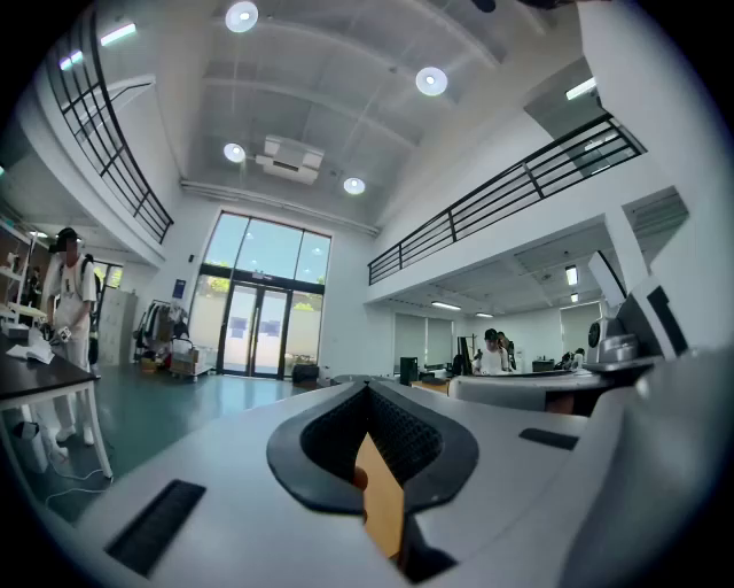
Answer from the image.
1. Quick one: depth of the spot at (x=343, y=365) (m)? Roughly is fine. Leave out the unit.
4.3
2. Checking: how far is the spot at (x=225, y=184) from my camera right now (m)? Roughly is fine. Leave out the unit.
3.3
3. How far does the spot at (x=322, y=217) lie from the point of view of this shot (m)? Roughly is fine. Leave out the unit.
4.5
4. In this photo, does the spot at (x=325, y=315) lie less than 10 metres from the point the shot was taken from? Yes or no?
yes
5. I need to know if the spot at (x=388, y=353) is closer than 9.2 metres to the camera. Yes or no?
yes
6. closest to cam between the spot at (x=337, y=335) and the spot at (x=309, y=156)?
spot at (x=309, y=156)
